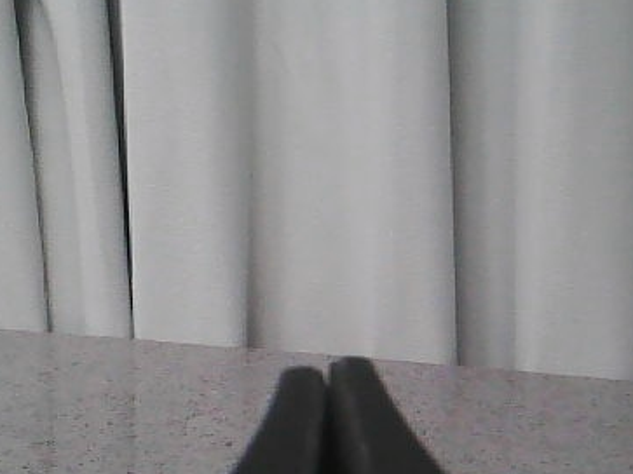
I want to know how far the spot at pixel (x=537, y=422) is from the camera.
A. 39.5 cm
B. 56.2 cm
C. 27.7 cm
B.
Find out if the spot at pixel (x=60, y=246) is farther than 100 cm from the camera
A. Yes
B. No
B.
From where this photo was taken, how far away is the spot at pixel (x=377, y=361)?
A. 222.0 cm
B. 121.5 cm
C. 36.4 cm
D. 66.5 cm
D.
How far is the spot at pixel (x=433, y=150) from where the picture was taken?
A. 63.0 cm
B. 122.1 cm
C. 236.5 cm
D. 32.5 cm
A.
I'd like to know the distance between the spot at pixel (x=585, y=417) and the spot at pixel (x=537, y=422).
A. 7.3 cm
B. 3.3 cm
B.
